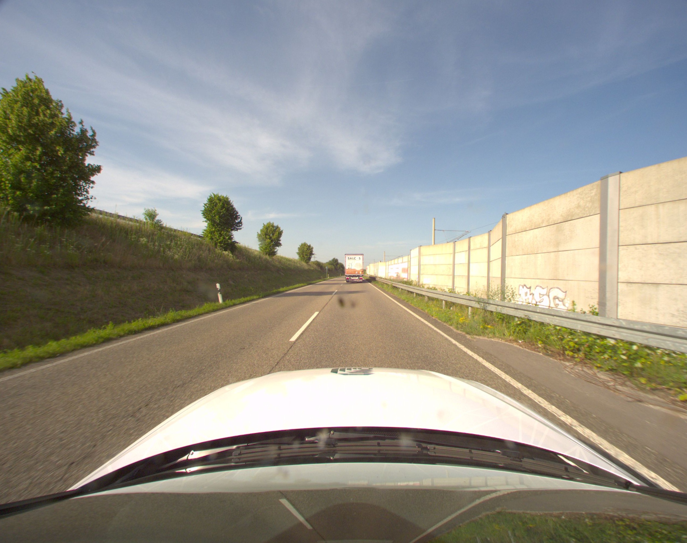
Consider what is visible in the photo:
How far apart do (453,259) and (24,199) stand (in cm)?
2569

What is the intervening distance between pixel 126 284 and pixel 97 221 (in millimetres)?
6812

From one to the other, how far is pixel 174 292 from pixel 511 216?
55.0 feet

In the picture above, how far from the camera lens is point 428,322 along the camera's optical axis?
7610mm

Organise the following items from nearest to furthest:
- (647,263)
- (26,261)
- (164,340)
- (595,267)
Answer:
(164,340) → (647,263) → (595,267) → (26,261)

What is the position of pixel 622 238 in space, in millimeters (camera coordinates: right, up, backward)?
(7574, 851, -7109)

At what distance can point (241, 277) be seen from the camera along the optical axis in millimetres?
22267

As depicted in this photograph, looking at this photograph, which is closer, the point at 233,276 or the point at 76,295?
the point at 76,295

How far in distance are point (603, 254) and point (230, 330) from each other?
417 inches

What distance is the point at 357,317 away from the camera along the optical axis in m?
8.59

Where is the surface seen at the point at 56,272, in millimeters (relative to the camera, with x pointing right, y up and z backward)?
(-10337, -93, -9095)

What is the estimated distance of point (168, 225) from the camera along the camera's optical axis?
70.6ft

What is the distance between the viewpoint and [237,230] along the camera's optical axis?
91.0ft

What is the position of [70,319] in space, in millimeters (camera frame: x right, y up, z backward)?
(-7945, -1408, -7361)

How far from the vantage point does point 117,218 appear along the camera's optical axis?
16.7m

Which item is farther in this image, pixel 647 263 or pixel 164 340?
pixel 647 263

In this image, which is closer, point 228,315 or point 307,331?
point 307,331

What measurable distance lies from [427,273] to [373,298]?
13.7m

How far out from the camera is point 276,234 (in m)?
41.3

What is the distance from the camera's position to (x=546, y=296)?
383 inches

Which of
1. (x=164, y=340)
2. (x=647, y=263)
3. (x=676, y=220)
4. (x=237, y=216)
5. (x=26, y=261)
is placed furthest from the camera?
(x=237, y=216)

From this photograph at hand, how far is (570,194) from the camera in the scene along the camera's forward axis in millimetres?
8733

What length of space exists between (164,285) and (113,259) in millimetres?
2314
